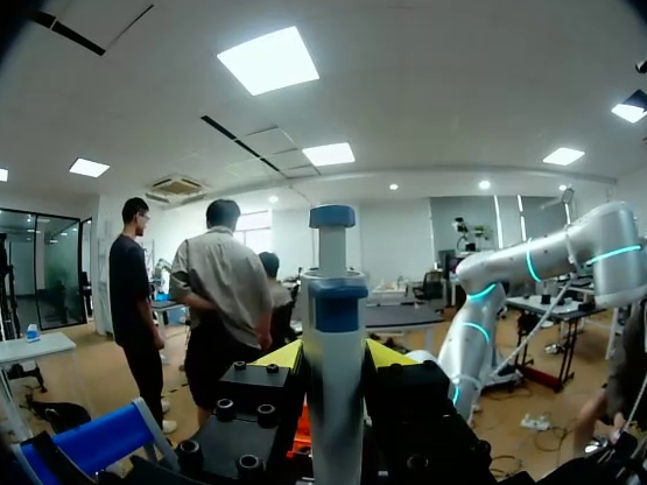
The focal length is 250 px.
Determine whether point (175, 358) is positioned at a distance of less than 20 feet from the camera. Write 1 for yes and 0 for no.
1
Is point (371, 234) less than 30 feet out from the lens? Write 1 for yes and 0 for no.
1
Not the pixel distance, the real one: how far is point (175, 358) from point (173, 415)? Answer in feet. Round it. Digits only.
5
